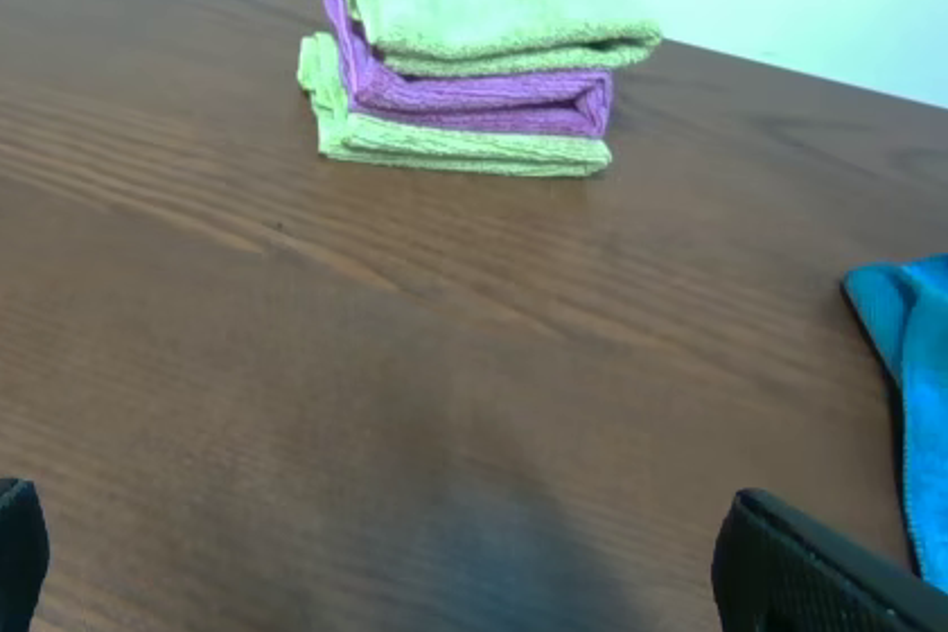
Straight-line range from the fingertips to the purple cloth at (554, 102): 32.1 cm.
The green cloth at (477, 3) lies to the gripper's right.
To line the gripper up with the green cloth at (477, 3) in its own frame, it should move 4.9 cm right and 2.9 cm up.
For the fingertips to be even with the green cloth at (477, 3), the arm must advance 29.9 cm.
